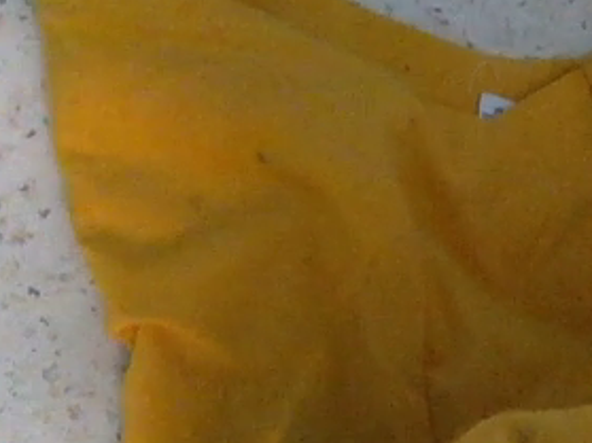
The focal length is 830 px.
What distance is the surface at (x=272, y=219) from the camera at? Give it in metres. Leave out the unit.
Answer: 0.215
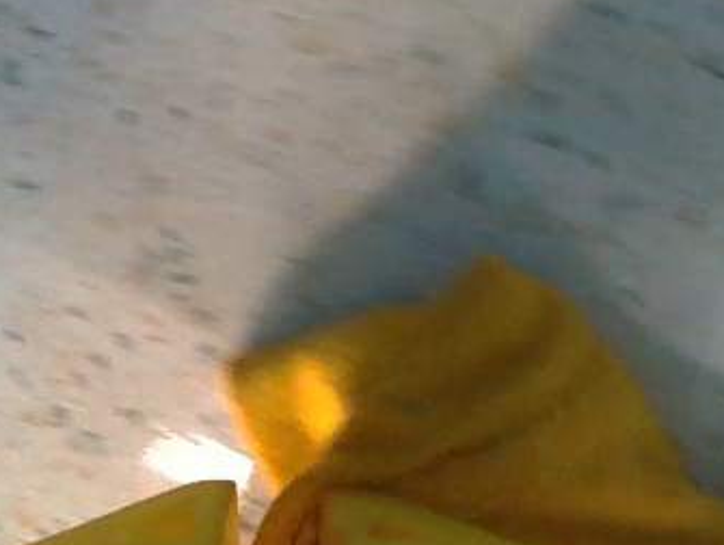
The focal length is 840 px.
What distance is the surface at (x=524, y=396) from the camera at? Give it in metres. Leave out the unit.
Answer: 0.100
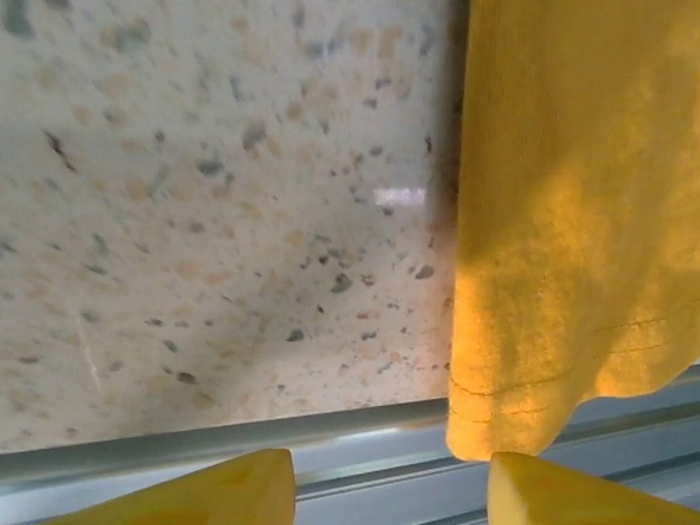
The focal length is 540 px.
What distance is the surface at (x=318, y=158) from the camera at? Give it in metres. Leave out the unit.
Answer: 0.083
